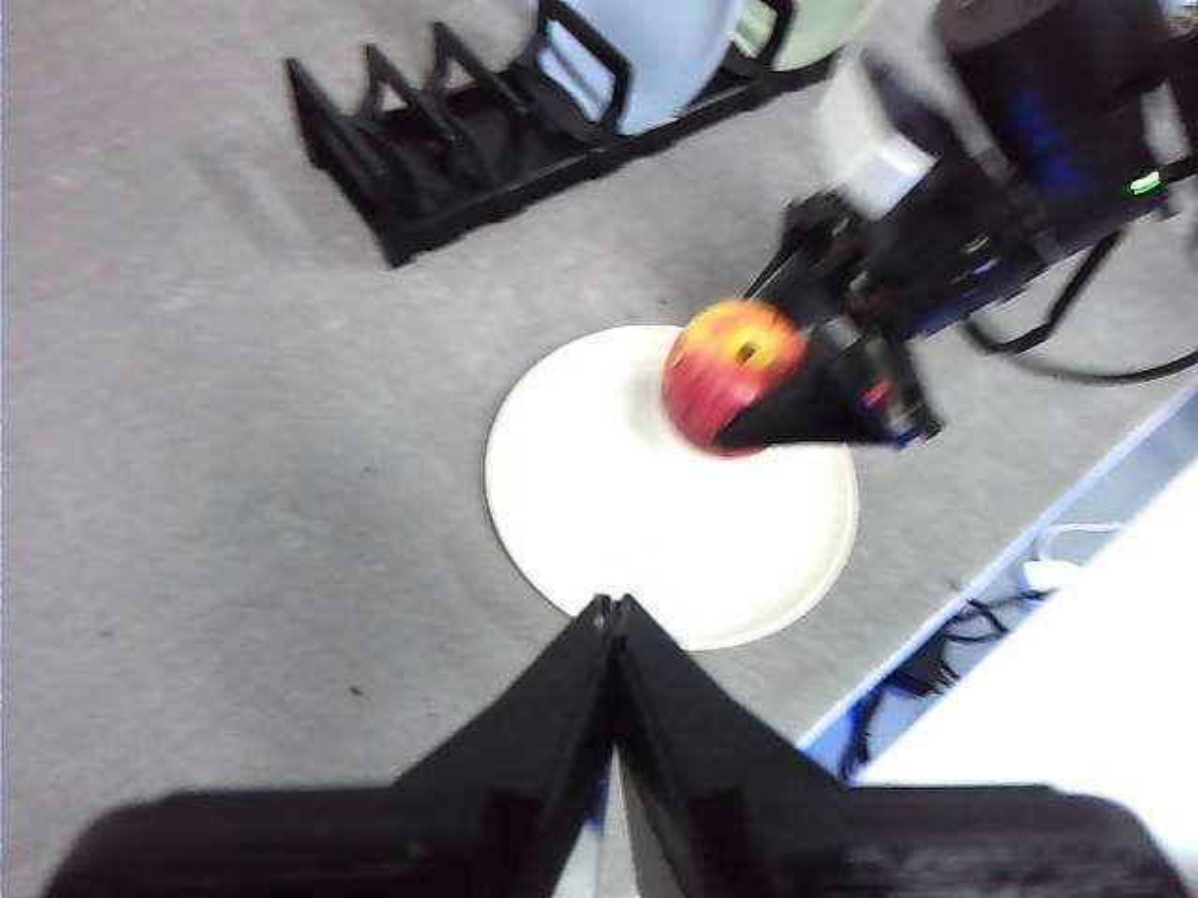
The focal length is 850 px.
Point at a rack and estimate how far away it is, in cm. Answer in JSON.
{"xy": [446, 163], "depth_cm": 52.5}
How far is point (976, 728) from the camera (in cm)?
43.9
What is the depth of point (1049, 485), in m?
0.510
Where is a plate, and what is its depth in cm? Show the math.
Position in the image: (605, 504)
Opposite edges: (512, 392), (811, 605)
Size in pixels = √((811 − 512)² + (605 − 392)²) = 367 px
Actual size ≈ 20.5 cm
Depth = focal length × actual size / size in pixels = 850 × 20.5 / 367 = 47.5 cm
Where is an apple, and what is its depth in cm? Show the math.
Position in the image: (738, 347)
Opposite edges: (694, 443), (761, 301)
Size in pixels = √((761 − 694)² + (443 − 301)²) = 157 px
Actual size ≈ 7.6 cm
Depth = focal length × actual size / size in pixels = 850 × 7.6 / 157 = 41.1 cm
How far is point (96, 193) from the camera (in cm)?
55.7
